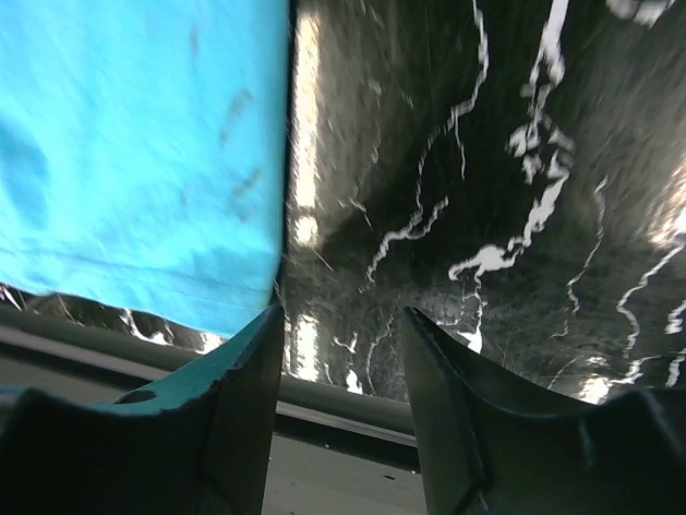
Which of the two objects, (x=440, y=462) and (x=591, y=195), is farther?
(x=591, y=195)

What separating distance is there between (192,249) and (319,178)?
59 millimetres

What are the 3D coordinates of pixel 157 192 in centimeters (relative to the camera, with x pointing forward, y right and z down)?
(16.2, -7.0, -2.5)

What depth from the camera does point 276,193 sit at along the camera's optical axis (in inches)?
6.00

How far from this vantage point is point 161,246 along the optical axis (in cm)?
17.1

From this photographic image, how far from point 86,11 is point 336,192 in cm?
10.0

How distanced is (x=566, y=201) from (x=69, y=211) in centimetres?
18.9

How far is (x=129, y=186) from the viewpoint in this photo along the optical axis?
164 millimetres

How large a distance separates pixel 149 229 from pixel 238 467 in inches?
4.42

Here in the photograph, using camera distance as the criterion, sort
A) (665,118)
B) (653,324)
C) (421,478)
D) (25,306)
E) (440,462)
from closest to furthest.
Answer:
(440,462) < (665,118) < (653,324) < (421,478) < (25,306)

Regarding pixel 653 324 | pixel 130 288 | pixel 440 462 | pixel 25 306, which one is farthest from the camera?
pixel 25 306

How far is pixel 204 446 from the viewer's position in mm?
67

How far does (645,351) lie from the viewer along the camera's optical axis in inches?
5.75

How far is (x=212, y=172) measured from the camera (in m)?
0.15

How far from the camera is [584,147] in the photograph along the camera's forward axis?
0.12 m

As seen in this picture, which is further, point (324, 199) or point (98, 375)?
point (98, 375)

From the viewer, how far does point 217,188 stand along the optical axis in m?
0.15

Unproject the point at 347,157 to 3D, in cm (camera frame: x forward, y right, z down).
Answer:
(14.4, 0.1, -3.3)

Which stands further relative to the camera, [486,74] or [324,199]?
[324,199]

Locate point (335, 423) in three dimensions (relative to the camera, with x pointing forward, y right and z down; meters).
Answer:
(0.211, -0.004, 0.083)

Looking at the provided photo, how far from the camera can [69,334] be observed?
0.780 feet

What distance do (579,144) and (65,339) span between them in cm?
26.8
